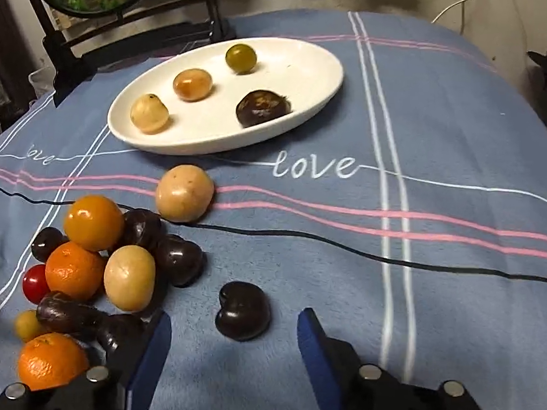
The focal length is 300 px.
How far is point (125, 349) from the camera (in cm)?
8.8
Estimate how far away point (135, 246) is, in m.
0.172
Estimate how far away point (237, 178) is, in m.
0.224
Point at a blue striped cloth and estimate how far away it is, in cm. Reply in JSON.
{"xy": [456, 166], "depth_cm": 17.7}
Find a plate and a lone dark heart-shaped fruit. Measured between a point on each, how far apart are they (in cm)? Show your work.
Plate: at (287, 69), depth: about 31.7 cm
Lone dark heart-shaped fruit: at (243, 317), depth: about 14.4 cm
Gap in the image plane: about 25.5 cm
Depth gap = 31.7 - 14.4 = 17.3 cm
Straight-line distance = sqrt(gap in the image plane^2 + depth gap^2) = sqrt(25.5^2 + 17.3^2) = 30.8 cm
